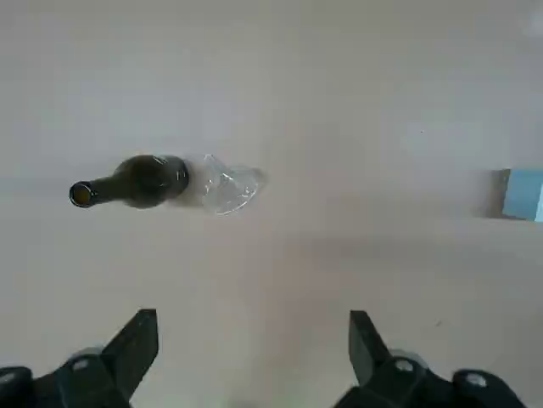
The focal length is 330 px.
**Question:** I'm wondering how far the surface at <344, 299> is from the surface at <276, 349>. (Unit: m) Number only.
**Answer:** 0.179

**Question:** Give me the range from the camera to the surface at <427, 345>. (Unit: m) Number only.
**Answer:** 0.692

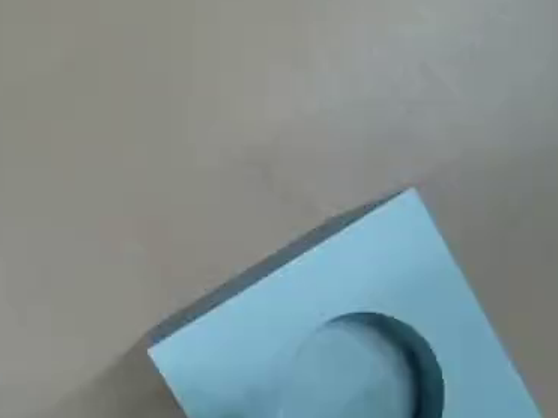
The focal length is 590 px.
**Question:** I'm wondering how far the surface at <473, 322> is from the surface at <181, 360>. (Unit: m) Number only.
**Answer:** 0.084

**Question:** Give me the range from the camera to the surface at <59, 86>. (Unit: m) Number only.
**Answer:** 0.231

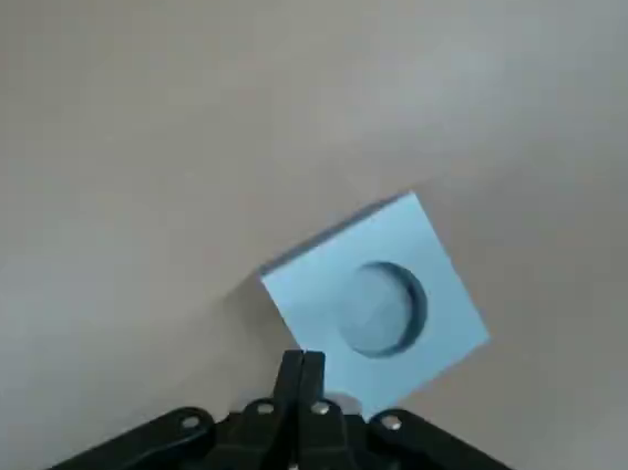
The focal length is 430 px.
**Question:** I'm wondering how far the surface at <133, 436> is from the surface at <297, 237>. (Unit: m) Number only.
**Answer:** 0.195

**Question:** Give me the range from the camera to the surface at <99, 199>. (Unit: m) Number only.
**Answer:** 0.269

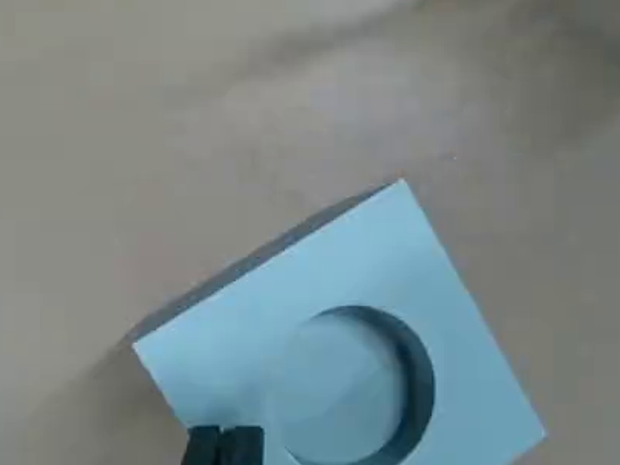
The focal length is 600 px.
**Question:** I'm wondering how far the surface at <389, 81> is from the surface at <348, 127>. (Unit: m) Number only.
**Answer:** 0.027

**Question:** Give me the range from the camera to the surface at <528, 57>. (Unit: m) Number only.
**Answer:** 0.271

